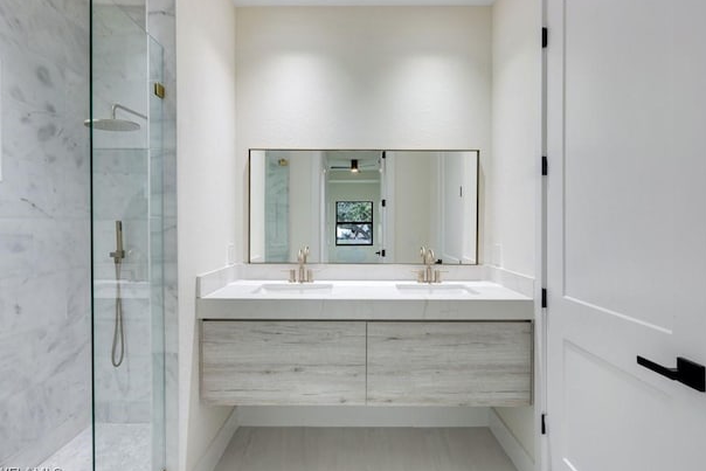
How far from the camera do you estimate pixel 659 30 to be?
112 centimetres

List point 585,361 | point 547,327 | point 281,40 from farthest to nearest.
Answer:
point 281,40, point 547,327, point 585,361

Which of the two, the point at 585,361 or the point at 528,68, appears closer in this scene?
the point at 585,361

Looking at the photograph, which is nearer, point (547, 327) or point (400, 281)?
point (547, 327)

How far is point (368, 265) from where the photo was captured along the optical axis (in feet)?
8.62

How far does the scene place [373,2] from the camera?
2517 millimetres

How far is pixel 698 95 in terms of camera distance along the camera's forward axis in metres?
0.99

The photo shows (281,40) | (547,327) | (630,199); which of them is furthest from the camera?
(281,40)

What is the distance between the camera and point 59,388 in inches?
82.1

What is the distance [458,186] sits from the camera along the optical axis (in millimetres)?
2570

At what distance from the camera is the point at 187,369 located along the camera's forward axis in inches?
70.4

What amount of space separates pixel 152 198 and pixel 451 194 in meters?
1.70

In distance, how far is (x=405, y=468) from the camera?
208 centimetres

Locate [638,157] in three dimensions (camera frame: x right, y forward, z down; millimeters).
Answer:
(828, 1203, -227)

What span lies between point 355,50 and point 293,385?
76.9 inches

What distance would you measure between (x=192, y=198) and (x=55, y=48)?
3.56ft

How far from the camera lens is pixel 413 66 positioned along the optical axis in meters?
2.56

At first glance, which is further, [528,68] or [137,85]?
[528,68]

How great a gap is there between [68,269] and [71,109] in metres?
0.82

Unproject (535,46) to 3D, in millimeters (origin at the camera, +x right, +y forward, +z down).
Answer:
(815, 1855, -843)

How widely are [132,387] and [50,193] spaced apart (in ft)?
3.87

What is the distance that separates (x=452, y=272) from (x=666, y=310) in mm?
1500

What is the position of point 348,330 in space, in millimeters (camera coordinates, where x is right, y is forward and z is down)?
(-19, 1907, 434)
